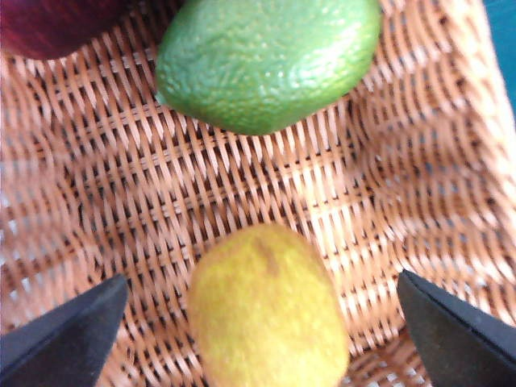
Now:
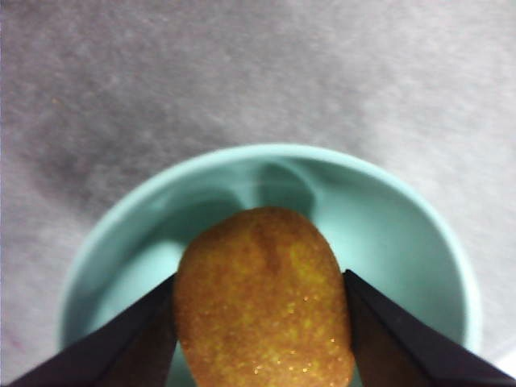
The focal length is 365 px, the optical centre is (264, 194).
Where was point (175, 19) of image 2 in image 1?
out of view
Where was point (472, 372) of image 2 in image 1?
on the gripper
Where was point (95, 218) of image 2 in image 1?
out of view
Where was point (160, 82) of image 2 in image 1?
out of view
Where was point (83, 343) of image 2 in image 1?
on the gripper
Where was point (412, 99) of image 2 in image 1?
out of view
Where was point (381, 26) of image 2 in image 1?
out of view
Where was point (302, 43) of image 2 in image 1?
out of view
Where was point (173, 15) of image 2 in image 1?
out of view
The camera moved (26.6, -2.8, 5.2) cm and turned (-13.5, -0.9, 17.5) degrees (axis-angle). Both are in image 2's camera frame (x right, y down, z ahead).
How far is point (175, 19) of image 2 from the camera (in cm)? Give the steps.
In image 1: out of view, so can't triangulate
Estimated depth ~ 13.7 cm
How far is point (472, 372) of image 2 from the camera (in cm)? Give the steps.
In image 1: it moves with the camera, so can't triangulate
Estimated depth ~ 6.9 cm
